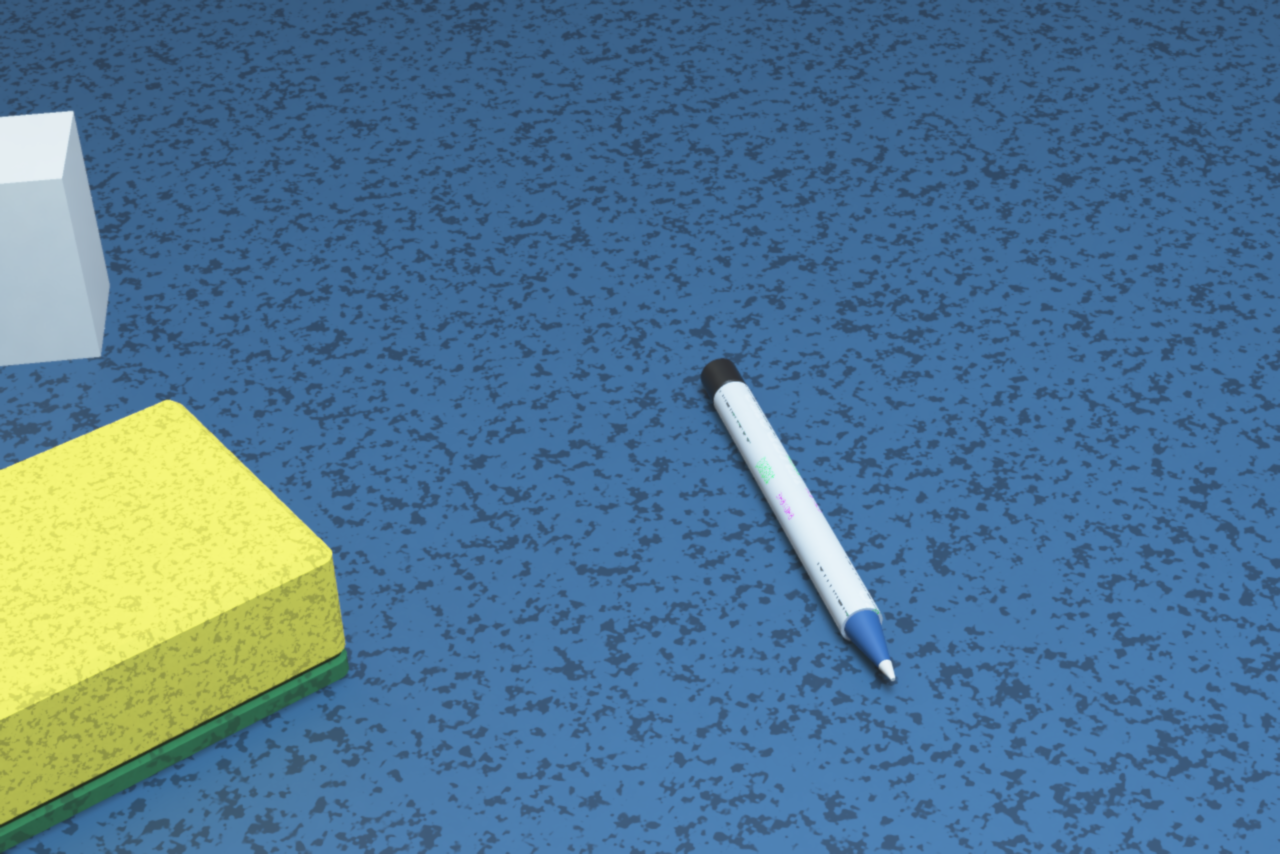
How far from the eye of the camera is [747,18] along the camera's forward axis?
0.69 metres

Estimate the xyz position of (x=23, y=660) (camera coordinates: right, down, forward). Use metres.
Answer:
(-0.117, 0.044, 0.416)

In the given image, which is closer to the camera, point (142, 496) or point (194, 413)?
point (142, 496)

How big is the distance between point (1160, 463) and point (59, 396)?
0.876 ft

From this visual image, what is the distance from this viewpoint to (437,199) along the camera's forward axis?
2.008 ft

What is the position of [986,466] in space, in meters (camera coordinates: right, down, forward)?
(0.081, 0.009, 0.510)

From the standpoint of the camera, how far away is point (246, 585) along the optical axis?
1.415ft

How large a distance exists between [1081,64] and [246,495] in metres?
0.33

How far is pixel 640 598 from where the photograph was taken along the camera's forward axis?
1.564ft

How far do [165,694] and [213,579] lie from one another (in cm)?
2.4

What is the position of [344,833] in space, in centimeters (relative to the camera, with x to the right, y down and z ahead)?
(-5.7, 7.9, 42.5)

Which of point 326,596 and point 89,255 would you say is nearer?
point 326,596

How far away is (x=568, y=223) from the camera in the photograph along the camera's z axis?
1.969 feet

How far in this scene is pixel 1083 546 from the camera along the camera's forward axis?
0.49m

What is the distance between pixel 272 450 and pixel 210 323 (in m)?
0.06

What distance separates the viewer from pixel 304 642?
1.463 feet

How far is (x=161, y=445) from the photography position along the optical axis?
46.8 cm

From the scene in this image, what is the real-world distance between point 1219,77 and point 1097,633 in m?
0.25

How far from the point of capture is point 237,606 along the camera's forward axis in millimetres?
430
